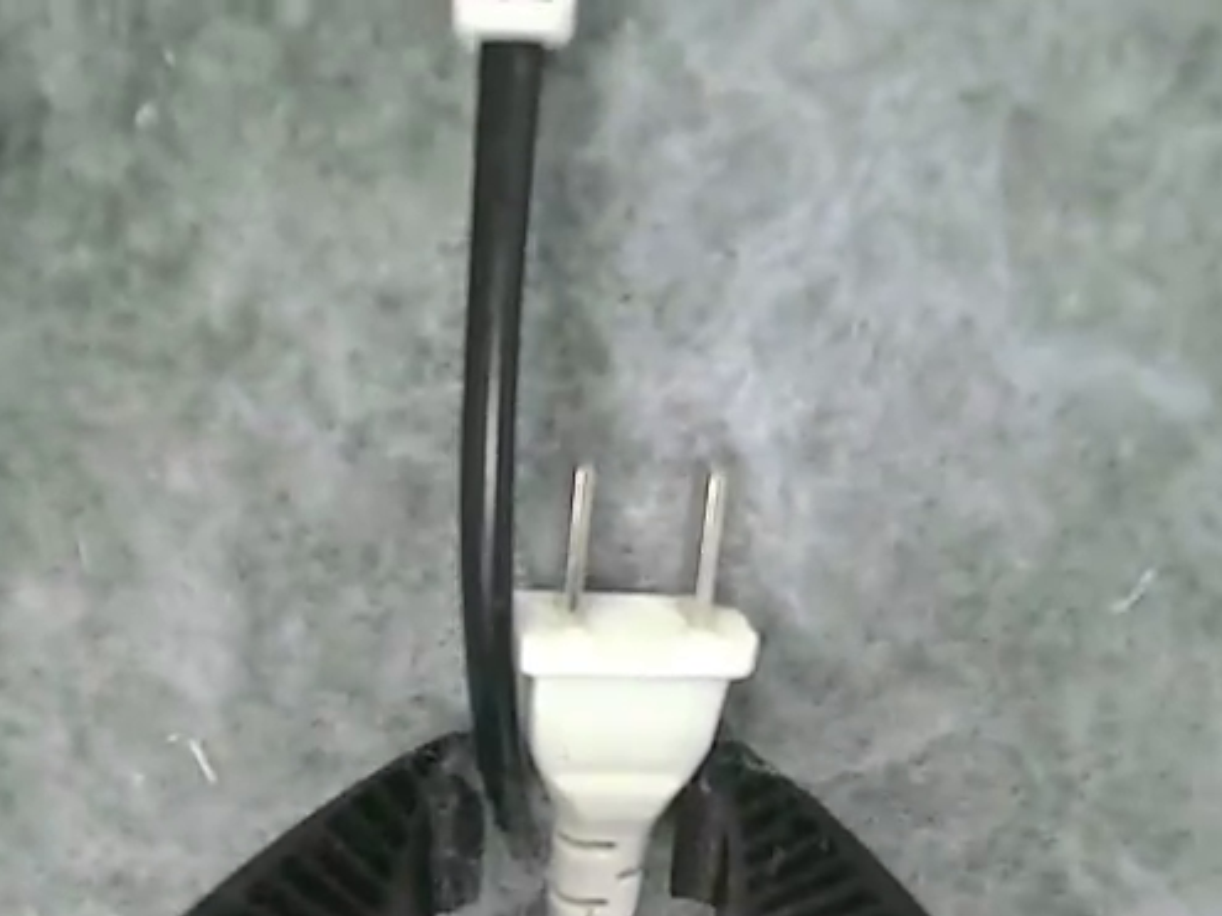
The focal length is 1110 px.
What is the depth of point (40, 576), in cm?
10.9
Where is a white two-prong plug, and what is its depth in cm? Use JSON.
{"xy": [623, 682], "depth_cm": 10.2}
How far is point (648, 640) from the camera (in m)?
0.102
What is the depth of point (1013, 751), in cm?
11.9
